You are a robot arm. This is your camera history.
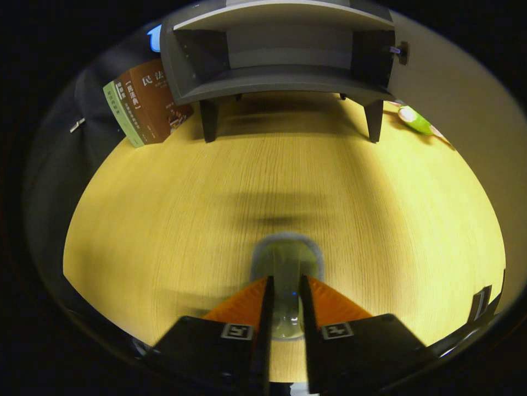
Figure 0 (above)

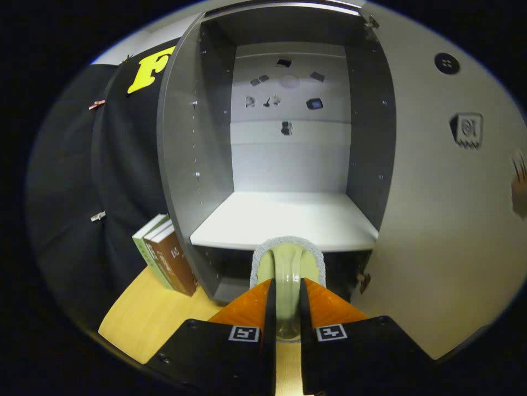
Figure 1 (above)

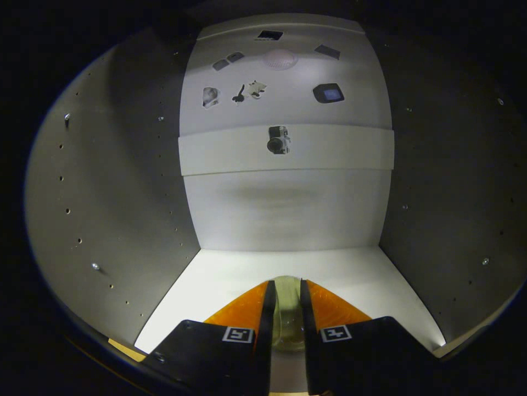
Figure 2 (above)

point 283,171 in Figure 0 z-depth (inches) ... 11
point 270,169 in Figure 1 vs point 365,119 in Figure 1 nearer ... point 365,119 in Figure 1
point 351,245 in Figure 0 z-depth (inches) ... 7
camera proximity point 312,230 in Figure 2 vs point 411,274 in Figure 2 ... point 411,274 in Figure 2
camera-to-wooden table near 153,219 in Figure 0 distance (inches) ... 10
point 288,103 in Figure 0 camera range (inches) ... 16
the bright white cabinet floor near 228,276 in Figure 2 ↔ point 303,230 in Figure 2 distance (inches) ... 6
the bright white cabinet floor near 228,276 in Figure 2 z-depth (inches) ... 10
